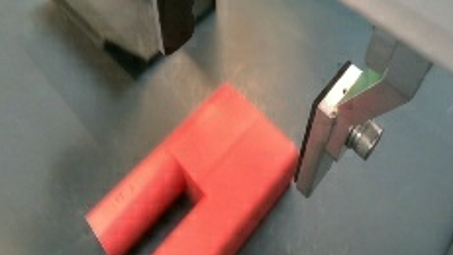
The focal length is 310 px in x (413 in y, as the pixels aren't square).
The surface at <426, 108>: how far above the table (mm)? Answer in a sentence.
It's 0 millimetres up.
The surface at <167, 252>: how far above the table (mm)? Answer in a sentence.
It's 24 millimetres up.
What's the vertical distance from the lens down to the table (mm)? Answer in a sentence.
It's 160 millimetres up.
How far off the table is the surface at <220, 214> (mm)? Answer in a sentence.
It's 24 millimetres up.
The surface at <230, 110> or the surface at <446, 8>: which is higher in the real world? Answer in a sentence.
The surface at <446, 8> is higher.
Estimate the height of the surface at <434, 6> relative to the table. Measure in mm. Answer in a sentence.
It's 126 millimetres up.
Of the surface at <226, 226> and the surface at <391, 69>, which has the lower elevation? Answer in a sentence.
It's the surface at <226, 226>.
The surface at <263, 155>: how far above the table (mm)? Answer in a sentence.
It's 24 millimetres up.
